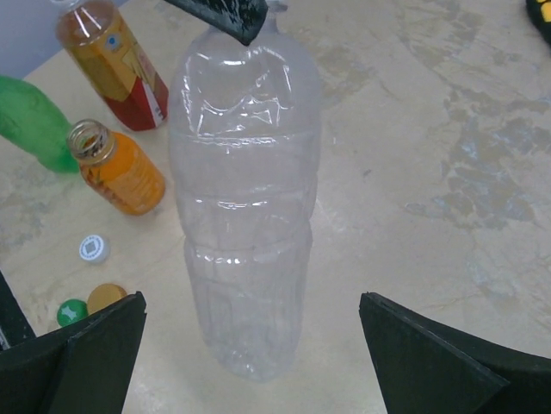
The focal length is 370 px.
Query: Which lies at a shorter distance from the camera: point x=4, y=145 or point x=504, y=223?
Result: point x=504, y=223
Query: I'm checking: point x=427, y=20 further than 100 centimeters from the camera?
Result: no
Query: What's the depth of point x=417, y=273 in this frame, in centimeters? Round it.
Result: 35
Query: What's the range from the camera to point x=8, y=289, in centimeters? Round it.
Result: 40
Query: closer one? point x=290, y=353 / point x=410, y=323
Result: point x=410, y=323
